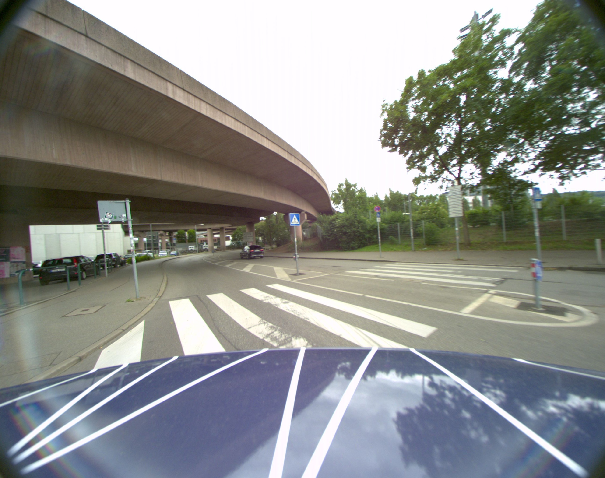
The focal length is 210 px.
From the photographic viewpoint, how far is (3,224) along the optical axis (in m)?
13.9

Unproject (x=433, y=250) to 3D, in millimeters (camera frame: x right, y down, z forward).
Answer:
(10593, 704, 17339)

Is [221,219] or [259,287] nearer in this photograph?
[259,287]

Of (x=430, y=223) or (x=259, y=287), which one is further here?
(x=430, y=223)

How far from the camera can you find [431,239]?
17886mm

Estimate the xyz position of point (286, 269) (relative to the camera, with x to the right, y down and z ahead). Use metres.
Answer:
(-1.07, 1.76, 13.16)

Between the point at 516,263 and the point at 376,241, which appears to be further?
the point at 376,241

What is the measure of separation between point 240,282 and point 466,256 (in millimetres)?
13622

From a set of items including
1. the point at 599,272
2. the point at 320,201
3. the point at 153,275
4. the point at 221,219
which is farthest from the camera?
the point at 320,201

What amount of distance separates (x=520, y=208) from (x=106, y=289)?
25507 mm

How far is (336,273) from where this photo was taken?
36.9 ft

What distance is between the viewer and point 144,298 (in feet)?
23.1

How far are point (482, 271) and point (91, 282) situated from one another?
20.1 m

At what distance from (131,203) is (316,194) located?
22212mm

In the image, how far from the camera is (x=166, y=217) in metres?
25.9

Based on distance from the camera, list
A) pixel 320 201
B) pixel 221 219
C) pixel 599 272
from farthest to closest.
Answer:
pixel 320 201 > pixel 221 219 > pixel 599 272

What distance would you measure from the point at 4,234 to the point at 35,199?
282cm

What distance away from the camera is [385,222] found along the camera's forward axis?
23129mm

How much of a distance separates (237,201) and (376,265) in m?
13.6

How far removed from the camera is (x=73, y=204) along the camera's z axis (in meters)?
16.7

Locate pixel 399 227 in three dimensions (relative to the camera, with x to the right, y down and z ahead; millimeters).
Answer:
(9912, -1415, 21976)

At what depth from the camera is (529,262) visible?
998 cm

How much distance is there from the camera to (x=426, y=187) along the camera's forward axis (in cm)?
1751
